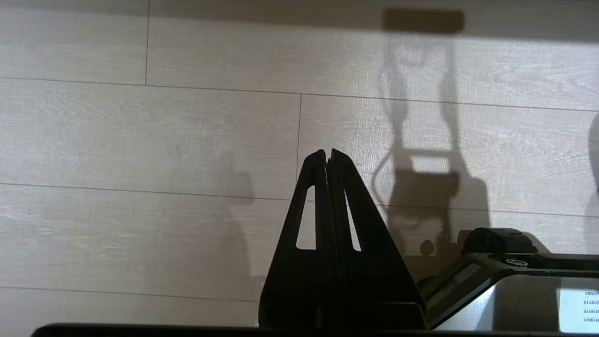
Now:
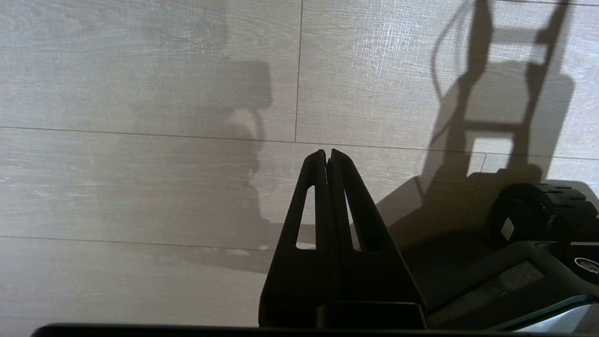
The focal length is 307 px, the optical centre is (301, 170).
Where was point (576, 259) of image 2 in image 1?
[508, 260]
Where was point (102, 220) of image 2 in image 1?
[125, 271]
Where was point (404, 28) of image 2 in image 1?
[370, 118]
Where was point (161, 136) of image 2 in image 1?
[191, 195]
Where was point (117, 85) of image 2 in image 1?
[165, 156]
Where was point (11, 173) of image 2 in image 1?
[61, 227]
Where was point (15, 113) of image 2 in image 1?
[82, 177]
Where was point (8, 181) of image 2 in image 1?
[56, 234]
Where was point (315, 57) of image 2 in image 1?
[309, 137]
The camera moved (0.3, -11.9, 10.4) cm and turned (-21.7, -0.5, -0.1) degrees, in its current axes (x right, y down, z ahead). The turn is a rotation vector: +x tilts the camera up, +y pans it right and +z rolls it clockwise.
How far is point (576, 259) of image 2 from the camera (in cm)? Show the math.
Match in image 1: (508, 260)
Lens distortion: small
Corrected for the turn = (508, 260) rotated by (21.7, 0.5, 0.1) degrees = (504, 142)
Disparity in y = 142 − 259 = -117 px
Pixels from centre = 142 − 170 = -28 px
Depth = (focal length × move down − pixels from centre × move ahead) ÷ disparity = (307 × (-11.9) − (-28) × 10.4) ÷ (-117) = (-3653.3 − (-291.2)) ÷ (-117) = -3362.1 ÷ (-117) = 28.7 cm
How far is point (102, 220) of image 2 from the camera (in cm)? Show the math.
Match in image 1: (125, 271)
Lens distortion: small
Corrected for the turn = (125, 271) rotated by (21.7, 0.5, 0.1) degrees = (137, 151)
Disparity in y = 151 − 220 = -69 px
Pixels from centre = 151 − 170 = -19 px
Depth = (focal length × move down − pixels from centre × move ahead) ÷ disparity = (307 × (-11.9) − (-19) × 10.4) ÷ (-69) = (-3653.3 − (-197.6)) ÷ (-69) = -3455.7 ÷ (-69) = 50.1 cm
